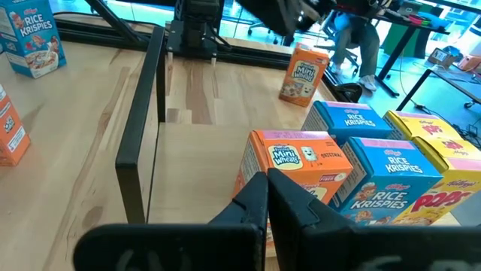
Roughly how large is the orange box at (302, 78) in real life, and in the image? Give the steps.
Actual span ≈ 12.6 cm
Opposite edges: (293, 103), (314, 48)
Span in the image = √((314 - 293)² + (103 - 48)²) = 59 px
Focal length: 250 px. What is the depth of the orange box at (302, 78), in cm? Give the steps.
Depth = focal length · actual span / span in the image = 250 · 12.6 / 59 = 53.4 cm
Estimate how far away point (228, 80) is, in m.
0.585
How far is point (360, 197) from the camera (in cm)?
20.6
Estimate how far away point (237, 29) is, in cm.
330.5
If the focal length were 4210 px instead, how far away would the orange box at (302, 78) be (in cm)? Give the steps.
Depth = focal length · actual span / span in the image = 4210 · 12.6 / 59 = 899.1 cm
